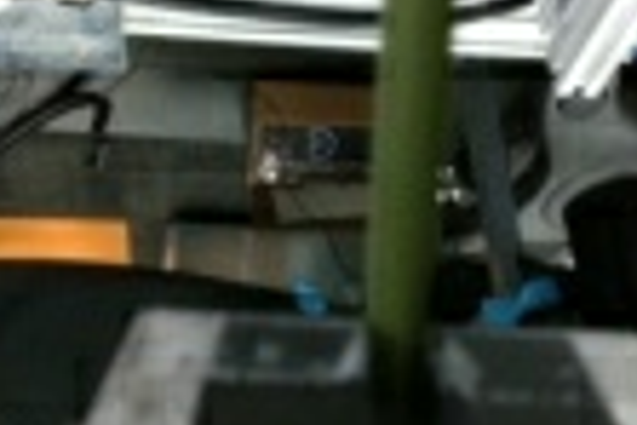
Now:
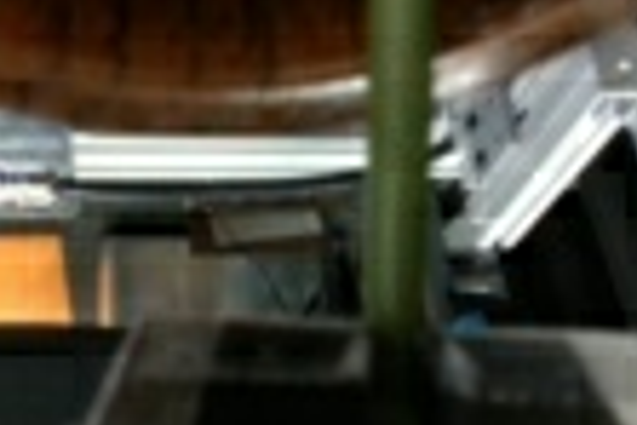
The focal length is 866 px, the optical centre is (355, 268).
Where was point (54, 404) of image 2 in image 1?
[105, 341]
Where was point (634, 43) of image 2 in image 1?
out of view
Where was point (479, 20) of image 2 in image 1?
out of view
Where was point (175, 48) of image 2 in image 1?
out of view
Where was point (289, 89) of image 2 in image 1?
out of view
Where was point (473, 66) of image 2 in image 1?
out of view
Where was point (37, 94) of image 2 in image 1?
out of view
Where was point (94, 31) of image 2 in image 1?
out of view
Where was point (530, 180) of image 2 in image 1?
out of view
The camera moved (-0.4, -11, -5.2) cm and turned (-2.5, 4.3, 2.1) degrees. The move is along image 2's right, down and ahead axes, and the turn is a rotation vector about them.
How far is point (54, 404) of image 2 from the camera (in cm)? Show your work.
Same point in image 1: (105, 341)
Lens distortion: small
With the camera's turn undone = (105, 341) rotated by (2.5, -4.3, -2.1) degrees = (36, 315)
Shift in y = 315 - 404 = -89 px
Pixels from centre = 315 - 268 = 47 px
Depth = (focal length * move down - pixels from centre * move ahead) / shift = (866 * (-11) - 47 * (-5.2)) / (-89) = (-9526 - (-244.4)) / (-89) = -9281.6 / (-89) = 104.3 cm
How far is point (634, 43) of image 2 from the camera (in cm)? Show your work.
Same point in image 1: out of view, so can't triangulate
Depth by eye ~ 37.9 cm
